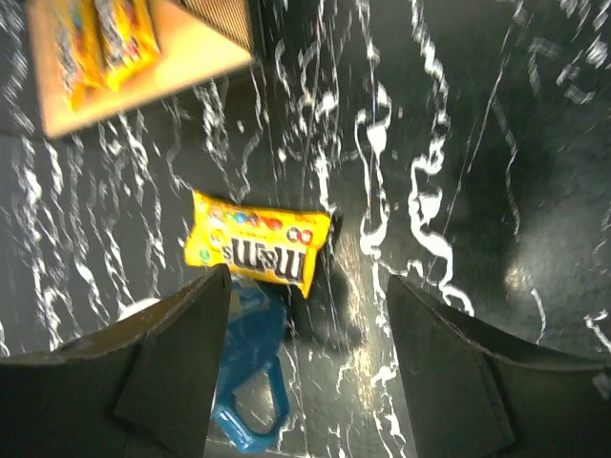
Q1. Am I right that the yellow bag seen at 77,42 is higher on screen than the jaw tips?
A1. Yes.

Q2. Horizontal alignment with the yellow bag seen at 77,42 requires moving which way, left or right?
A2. Left.

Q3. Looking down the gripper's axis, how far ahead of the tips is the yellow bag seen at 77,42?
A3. 0.284 meters.

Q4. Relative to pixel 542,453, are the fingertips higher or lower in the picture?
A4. Higher.

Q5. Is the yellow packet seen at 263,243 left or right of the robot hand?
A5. Left.

